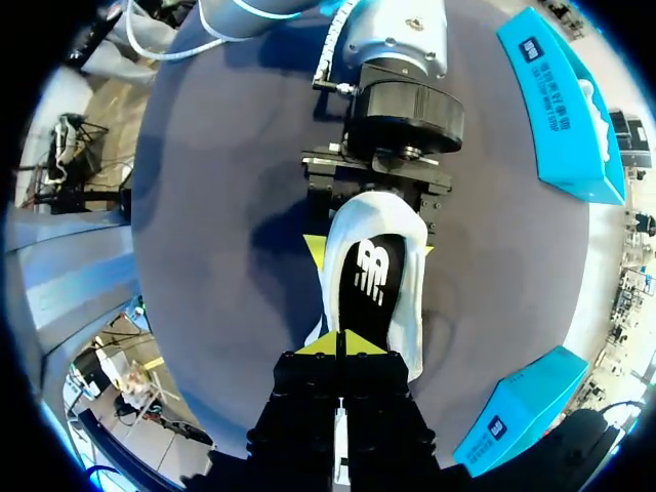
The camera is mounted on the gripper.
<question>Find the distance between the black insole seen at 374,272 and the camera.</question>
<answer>19.2 centimeters</answer>
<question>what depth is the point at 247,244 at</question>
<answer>22.2 centimeters</answer>
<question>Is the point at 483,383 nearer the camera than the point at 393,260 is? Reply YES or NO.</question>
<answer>NO</answer>
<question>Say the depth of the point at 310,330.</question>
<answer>24.5 centimeters</answer>
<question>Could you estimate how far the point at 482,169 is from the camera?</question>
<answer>22.7 centimeters</answer>
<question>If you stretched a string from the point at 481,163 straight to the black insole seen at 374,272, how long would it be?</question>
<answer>20.9 centimeters</answer>
